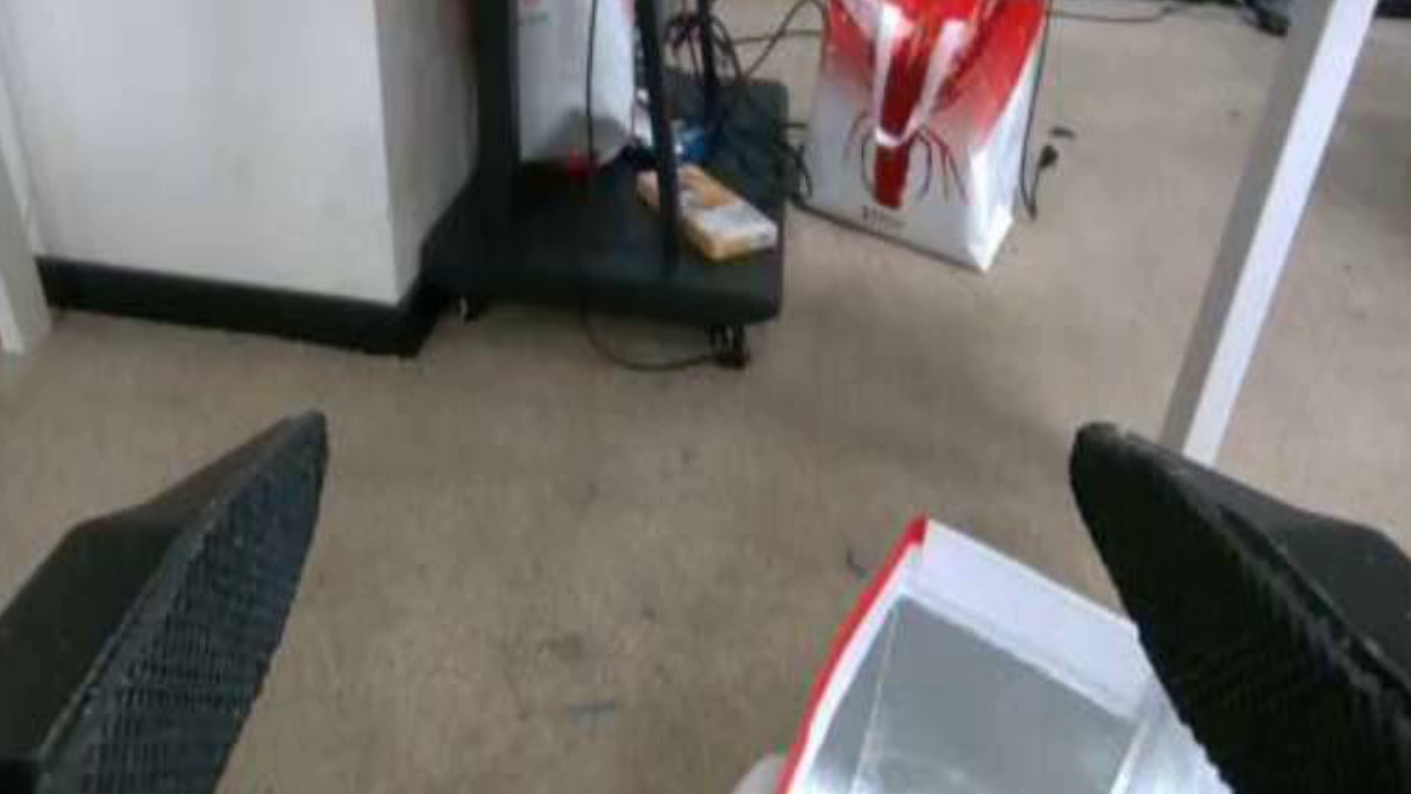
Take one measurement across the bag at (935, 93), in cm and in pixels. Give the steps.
Physical size ≈ 27.8 cm
Edge pixels: (819, 74), (1029, 110)
Apparent size = √((1029 − 819)² + (110 − 74)²) = 213 px
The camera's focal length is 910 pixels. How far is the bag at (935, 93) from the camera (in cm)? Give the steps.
Distance from the camera = focal length × physical size ÷ apparent size = 910 × 27.8 ÷ 213 = 118.8 cm
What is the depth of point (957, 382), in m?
1.024
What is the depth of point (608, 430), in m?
0.928
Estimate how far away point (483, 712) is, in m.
0.663
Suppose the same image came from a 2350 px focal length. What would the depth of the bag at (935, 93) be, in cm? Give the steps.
Distance from the camera = focal length × physical size ÷ apparent size = 2350 × 27.8 ÷ 213 = 306.7 cm
